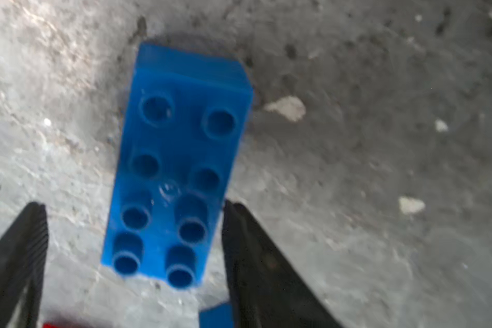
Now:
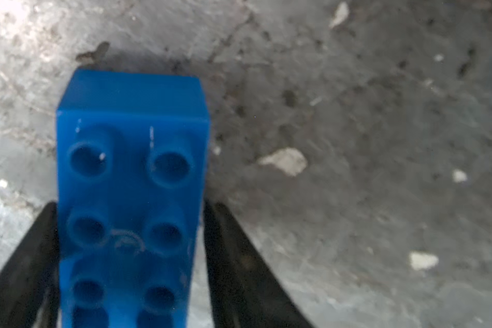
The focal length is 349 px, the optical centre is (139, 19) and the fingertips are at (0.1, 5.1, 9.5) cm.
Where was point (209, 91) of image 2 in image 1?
[223, 44]
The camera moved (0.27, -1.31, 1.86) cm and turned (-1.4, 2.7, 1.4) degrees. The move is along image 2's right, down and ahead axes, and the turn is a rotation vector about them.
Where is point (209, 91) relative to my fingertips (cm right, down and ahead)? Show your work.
Match in image 1: (223, 44)
Lens distortion: small
Corrected for the turn = (223, 44) rotated by (1.4, -2.7, -1.4) degrees = (206, 33)
Disparity in y = 33 - 91 = -58 px
Pixels from centre = 33 - 19 = 14 px
Depth = (focal length * move down - pixels from centre * move ahead) / disparity = (349 * (-1.31) - 14 * 1.86) / (-58) = (-457.19 - 26.04) / (-58) = -483.23 / (-58) = 8.3 cm
Right of the camera = (x - centre x) * depth / focal length = (209 - 139) * 8.3 / 349 = 1.7 cm
Down from the camera = (y - centre y) * depth / focal length = (91 - 19) * 8.3 / 349 = 1.7 cm
Offset = (right, down, depth) - fingertips = (1.7, 1.7, 8.3) - (0.1, 5.1, 9.5) = (1.6, -3.4, -1.2) cm
Between the fingers? no
